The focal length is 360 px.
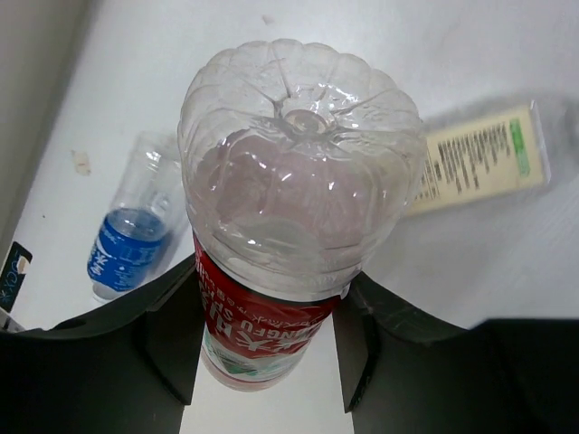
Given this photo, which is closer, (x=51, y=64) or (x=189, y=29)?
(x=189, y=29)

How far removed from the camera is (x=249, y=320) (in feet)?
0.350

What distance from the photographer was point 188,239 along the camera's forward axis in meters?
0.395

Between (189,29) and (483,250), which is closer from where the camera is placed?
(483,250)

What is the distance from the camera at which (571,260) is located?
0.303 metres

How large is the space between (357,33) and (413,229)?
0.601 feet

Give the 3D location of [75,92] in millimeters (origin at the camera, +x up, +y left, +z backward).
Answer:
(143, 232, -393)

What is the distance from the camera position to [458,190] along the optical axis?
0.243 m

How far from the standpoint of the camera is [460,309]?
336 millimetres

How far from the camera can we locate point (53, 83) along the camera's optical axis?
1.310 feet

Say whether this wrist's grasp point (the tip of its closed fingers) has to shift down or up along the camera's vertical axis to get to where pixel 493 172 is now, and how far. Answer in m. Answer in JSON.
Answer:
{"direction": "up", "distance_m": 0.049}

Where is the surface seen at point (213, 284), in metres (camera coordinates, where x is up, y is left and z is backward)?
(-0.019, 0.021, -0.105)

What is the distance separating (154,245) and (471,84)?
0.328 meters

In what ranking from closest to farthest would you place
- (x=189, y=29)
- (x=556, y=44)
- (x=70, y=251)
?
(x=556, y=44), (x=189, y=29), (x=70, y=251)

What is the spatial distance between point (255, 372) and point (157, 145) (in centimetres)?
30.7

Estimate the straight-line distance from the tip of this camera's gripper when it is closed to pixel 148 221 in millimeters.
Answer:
269

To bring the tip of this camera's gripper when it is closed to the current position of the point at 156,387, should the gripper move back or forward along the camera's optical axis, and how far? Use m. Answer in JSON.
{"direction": "back", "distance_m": 0.061}

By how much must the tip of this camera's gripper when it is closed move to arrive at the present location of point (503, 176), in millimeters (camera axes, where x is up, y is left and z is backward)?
(46, -152, -85)

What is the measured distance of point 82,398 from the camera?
0.061 meters

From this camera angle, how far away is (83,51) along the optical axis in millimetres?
381

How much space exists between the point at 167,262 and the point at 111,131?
159mm

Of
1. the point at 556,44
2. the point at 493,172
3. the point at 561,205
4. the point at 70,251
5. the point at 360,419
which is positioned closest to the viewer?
the point at 360,419

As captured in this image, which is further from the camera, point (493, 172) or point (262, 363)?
point (493, 172)

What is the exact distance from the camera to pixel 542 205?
0.986ft

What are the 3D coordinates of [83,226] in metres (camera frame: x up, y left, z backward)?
(-0.007, 0.242, -0.428)

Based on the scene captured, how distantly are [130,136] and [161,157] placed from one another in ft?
0.140

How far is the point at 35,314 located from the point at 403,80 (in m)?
0.538
